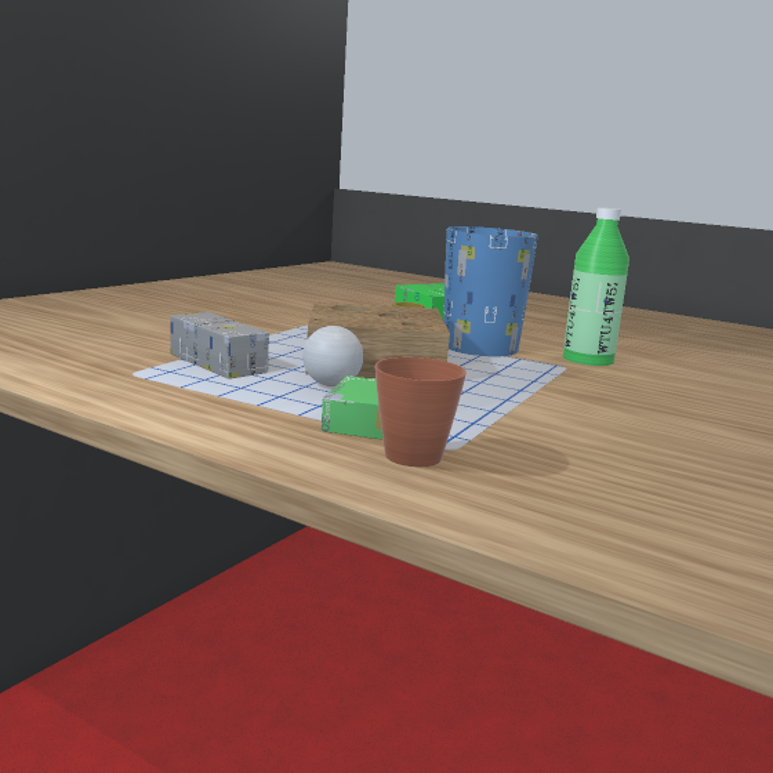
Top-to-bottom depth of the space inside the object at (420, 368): 7.7cm
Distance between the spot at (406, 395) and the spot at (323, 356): 22.4cm
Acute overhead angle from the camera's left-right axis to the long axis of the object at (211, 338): 46 degrees
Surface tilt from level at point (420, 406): 80 degrees
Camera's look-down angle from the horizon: 16 degrees
